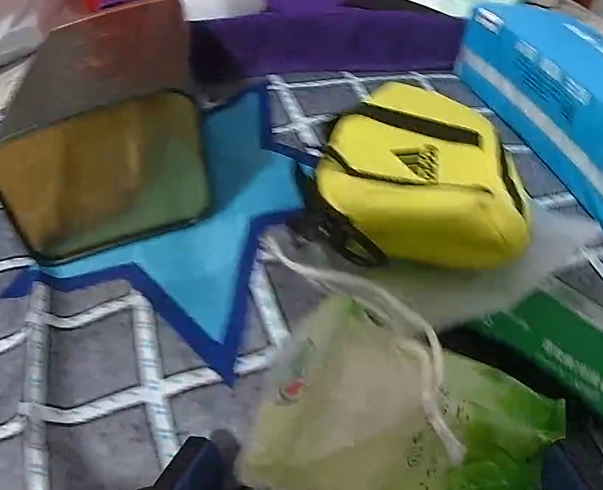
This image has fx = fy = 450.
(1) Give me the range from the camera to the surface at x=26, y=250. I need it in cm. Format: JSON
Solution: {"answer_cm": 16.2}
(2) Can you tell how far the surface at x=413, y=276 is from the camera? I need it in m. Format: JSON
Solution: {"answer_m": 0.141}
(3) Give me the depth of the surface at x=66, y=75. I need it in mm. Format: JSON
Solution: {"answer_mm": 149}
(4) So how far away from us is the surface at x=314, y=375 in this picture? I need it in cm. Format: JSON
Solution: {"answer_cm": 10.2}
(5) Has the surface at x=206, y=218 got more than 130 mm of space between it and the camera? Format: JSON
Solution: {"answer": true}
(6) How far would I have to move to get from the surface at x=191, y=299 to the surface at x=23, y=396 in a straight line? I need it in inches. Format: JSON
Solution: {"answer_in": 2.7}
